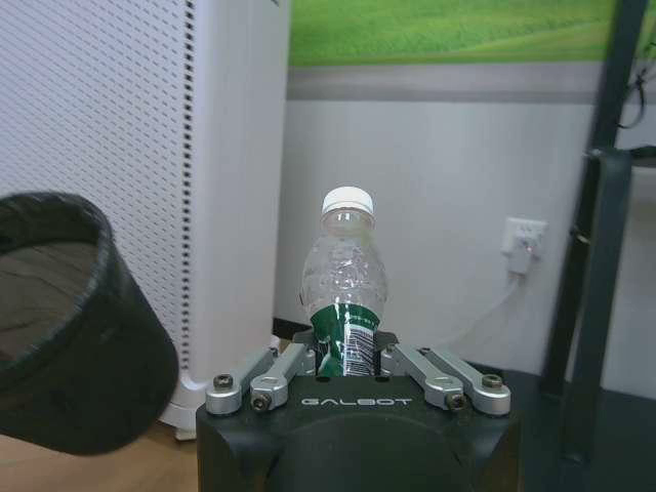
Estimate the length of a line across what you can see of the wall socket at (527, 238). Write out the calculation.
True size ≈ 8.6 cm
Edges: (504, 235), (543, 240)
Size in the image = √((543 - 504)² + (240 - 235)²) = 39 px
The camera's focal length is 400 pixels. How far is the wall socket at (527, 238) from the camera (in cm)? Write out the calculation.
Depth = focal length × true size / size in the image = 400 × 8.6 / 39 = 88.2 cm
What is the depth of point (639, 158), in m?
0.64
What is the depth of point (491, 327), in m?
1.00
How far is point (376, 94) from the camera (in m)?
1.01
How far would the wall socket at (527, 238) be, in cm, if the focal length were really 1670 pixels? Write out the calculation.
Depth = focal length × true size / size in the image = 1670 × 8.6 / 39 = 368.3 cm
